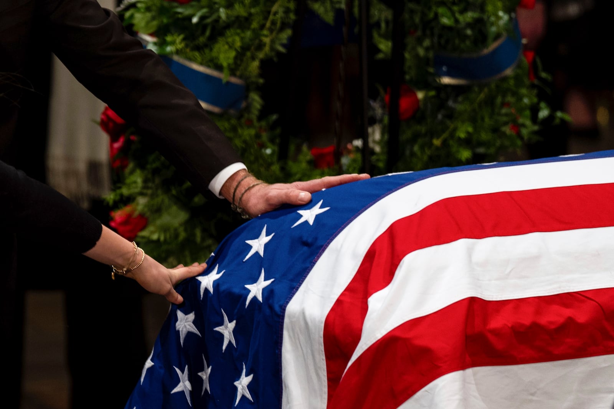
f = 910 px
Q: How far is the blue ribbon at [480, 62] from me, looking through this camera? Use cm.
A: 180cm
Q: I need the width of the blue ribbon at [480, 62]. Use cm.
A: 6cm
